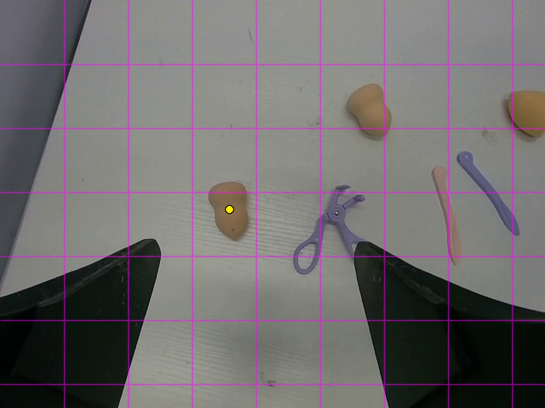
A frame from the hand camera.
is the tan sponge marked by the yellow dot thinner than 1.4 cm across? no
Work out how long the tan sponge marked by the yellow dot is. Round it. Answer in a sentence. In real life, the tan sponge marked by the yellow dot is about 6 cm long.
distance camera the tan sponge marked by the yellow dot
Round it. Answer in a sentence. The tan sponge marked by the yellow dot has a depth from the camera of 32 cm.
